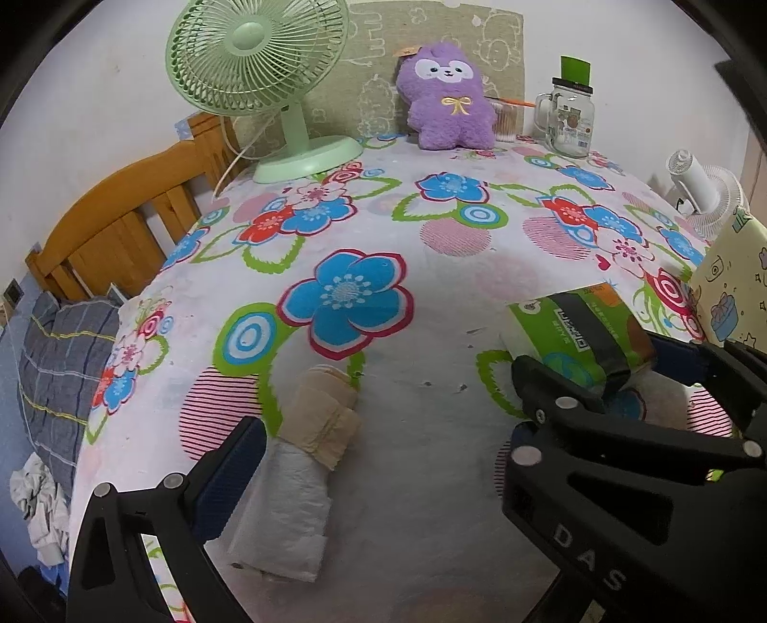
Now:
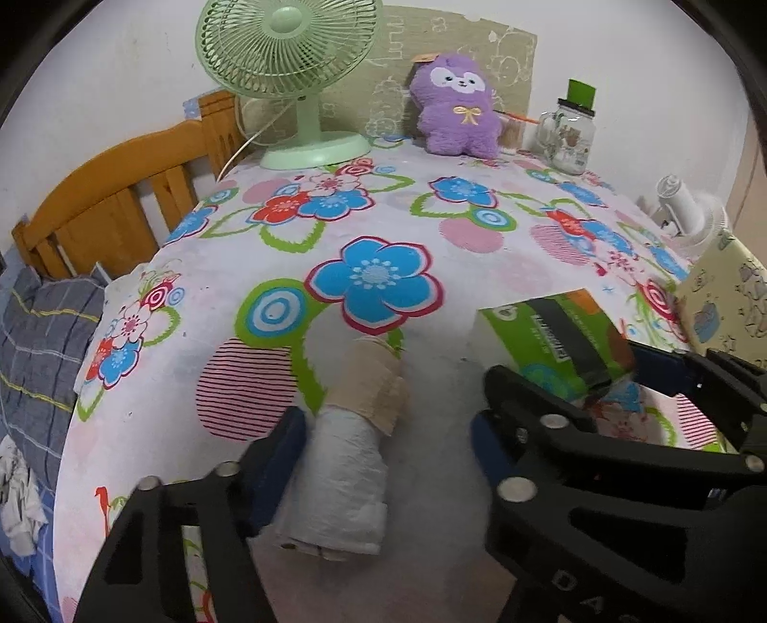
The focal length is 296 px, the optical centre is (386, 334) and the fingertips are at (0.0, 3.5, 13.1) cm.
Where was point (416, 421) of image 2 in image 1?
[369, 452]
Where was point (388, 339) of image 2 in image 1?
[349, 363]
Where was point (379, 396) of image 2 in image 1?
[324, 430]
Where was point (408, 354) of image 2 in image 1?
[368, 379]
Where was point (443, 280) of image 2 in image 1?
[415, 292]
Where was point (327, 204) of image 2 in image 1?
[309, 217]
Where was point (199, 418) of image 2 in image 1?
[181, 443]
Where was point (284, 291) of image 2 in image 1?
[257, 316]
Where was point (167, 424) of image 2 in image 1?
[156, 448]
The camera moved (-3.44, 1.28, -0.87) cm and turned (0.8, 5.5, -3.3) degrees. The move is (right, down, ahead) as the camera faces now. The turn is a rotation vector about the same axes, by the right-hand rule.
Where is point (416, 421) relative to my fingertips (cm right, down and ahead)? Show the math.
Same point in image 1: (369, 452)
Lens distortion: small
With the camera's turn undone = (369, 452) rotated by (-0.8, -5.5, 3.3) degrees = (333, 456)
Parallax in x = 333 - 416 = -83 px
Pixels from centre = 333 - 386 = -53 px
Depth = (focal length · move right - pixels from centre · move ahead) / parallax = (296 · (-3.44) - (-53) · (-0.87)) / (-83) = (-1018.24 - 46.11) / (-83) = -1064.35 / (-83) = 12.8 cm
Right of the camera = (x - centre x) · depth / focal length = (416 - 386) · 12.8 / 296 = 1.3 cm
Down from the camera = (y - centre y) · depth / focal length = (421 - 334) · 12.8 / 296 = 3.8 cm
Offset = (right, down, depth) - fingertips = (1.3, 3.8, 12.8) - (0.0, 3.5, 13.1) = (1.3, 0.3, -0.3) cm
Between the fingers? yes
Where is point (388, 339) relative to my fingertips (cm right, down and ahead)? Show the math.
Same point in image 1: (349, 363)
Lens distortion: small
With the camera's turn undone = (349, 363) rotated by (-0.8, -5.5, 3.3) degrees = (318, 365)
Parallax in x = 318 - 388 = -70 px
Pixels from centre = 318 - 386 = -68 px
Depth = (focal length · move right - pixels from centre · move ahead) / parallax = (296 · (-3.44) - (-68) · (-0.87)) / (-70) = (-1018.24 - 59.16) / (-70) = -1077.4 / (-70) = 15.4 cm
Right of the camera = (x - centre x) · depth / focal length = (388 - 386) · 15.4 / 296 = 0.1 cm
Down from the camera = (y - centre y) · depth / focal length = (339 - 334) · 15.4 / 296 = 0.3 cm
Offset = (right, down, depth) - fingertips = (0.1, 0.3, 15.4) - (0.0, 3.5, 13.1) = (0.1, -3.2, 2.3) cm
Between the fingers? no
